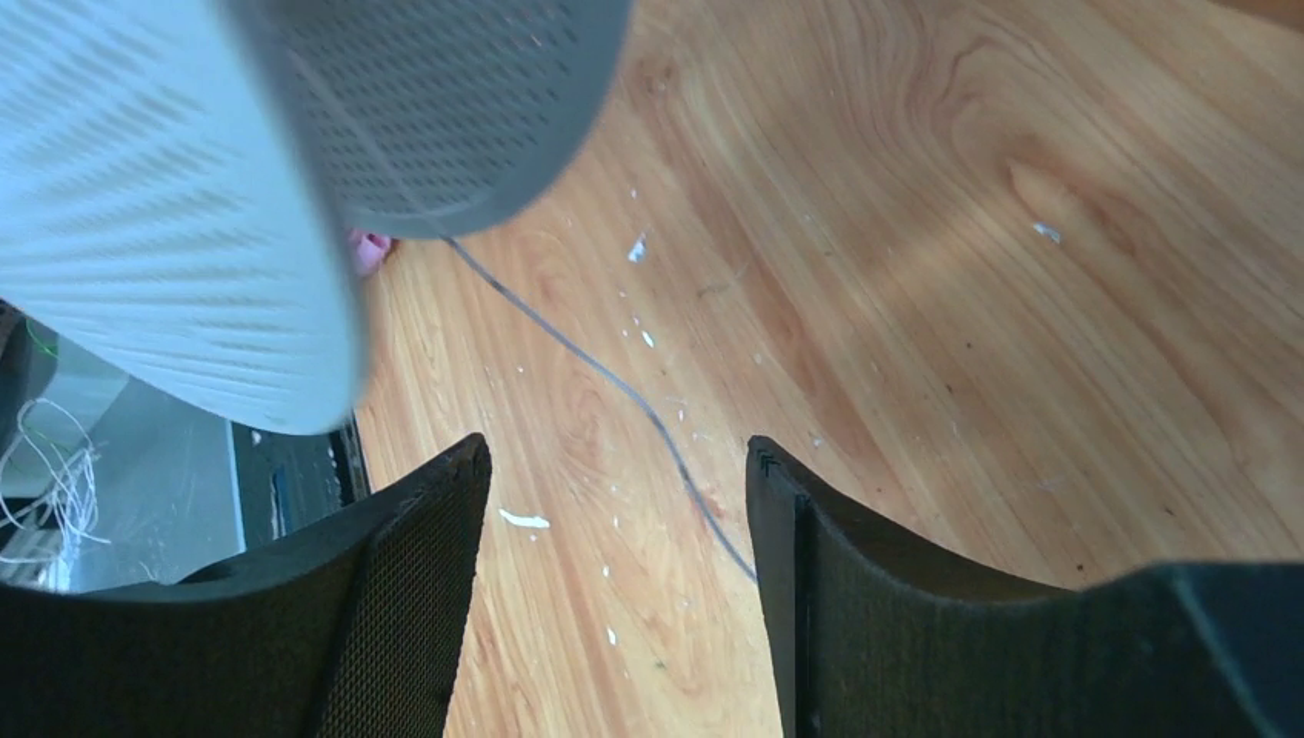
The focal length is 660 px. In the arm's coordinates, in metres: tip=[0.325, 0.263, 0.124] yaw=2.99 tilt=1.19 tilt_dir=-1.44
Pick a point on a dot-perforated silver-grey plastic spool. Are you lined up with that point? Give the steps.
Dot-perforated silver-grey plastic spool: at (468, 80)
Spot straight below the gripper: (619, 451)
Offset right in the image ≈ 0.003 m
Offset up in the image ≈ 0.063 m
Image right, in the arm's axes = (cos(yaw), sin(yaw)) = (cos(2.99), sin(2.99)) = (-0.989, 0.151)
Image up, in the arm's axes = (-sin(yaw), cos(yaw)) = (-0.151, -0.989)
Move = offset right · image right + offset up · image up = 0.003 · (-0.989, 0.151) + 0.063 · (-0.151, -0.989) = (-0.012, -0.062) m
Target = tip + move = (0.325, 0.263) + (-0.012, -0.062) = (0.313, 0.201) m
Length of the move = √((-0.012)² + (-0.062)²) = 0.063 m
Lined up (within 0.02 m)? 0.063 ≥ 0.02, so no
